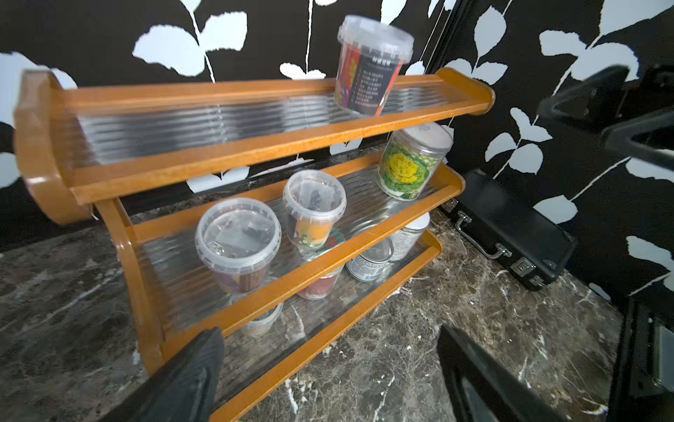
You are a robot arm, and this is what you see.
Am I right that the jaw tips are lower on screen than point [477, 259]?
Yes.
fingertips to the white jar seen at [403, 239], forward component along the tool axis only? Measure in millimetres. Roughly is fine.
289 mm.
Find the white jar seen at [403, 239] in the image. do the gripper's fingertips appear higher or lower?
Lower.
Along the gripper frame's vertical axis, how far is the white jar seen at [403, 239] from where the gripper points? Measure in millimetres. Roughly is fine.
155 mm down.
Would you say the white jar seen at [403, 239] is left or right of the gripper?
Right.
